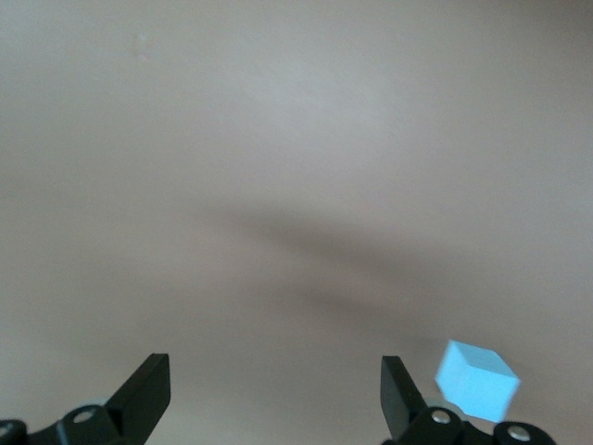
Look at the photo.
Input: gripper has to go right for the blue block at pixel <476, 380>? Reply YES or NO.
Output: YES
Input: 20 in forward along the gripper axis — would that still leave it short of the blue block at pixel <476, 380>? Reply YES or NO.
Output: NO
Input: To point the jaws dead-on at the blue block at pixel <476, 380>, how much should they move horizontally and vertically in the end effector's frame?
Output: right by 8.6 in / down by 5.5 in
